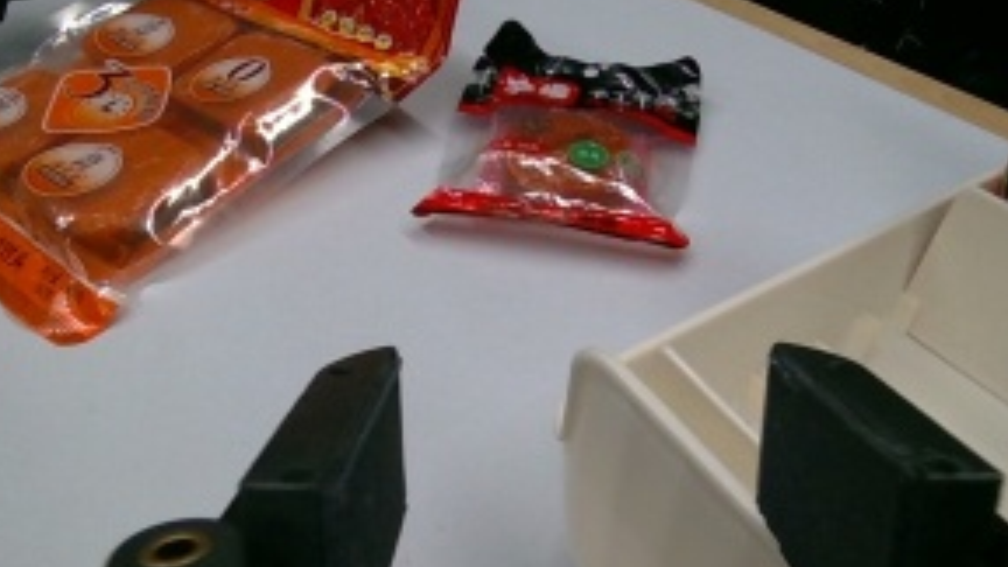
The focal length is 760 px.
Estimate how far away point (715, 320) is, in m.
0.20
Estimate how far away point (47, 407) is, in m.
0.24
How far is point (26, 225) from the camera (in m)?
0.29
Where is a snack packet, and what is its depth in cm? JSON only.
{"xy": [575, 131], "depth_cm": 33.5}
